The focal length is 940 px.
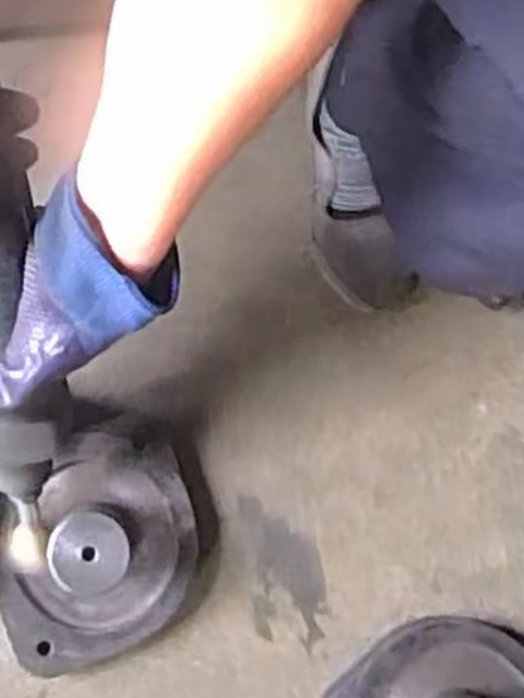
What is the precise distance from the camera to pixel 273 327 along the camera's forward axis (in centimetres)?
67.5

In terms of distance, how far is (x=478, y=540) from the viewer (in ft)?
2.24

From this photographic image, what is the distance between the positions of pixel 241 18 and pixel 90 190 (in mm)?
128

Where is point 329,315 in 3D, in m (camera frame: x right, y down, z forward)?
(0.046, -0.026, 0.681)

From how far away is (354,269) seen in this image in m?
0.65

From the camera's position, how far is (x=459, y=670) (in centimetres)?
65.0

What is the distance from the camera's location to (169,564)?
24.77 inches

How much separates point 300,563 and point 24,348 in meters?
0.28

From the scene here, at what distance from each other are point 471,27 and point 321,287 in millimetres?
363

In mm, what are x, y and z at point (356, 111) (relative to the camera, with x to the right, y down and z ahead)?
(56, -143, 560)

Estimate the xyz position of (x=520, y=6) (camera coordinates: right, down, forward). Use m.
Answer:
(0.083, -0.111, 0.304)

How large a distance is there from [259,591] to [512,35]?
441 mm

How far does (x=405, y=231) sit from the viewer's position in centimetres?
54.4

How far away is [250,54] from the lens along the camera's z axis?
344 mm

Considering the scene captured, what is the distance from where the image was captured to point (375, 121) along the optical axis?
0.53m

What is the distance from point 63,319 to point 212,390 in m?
0.22

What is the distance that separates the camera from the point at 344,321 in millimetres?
681
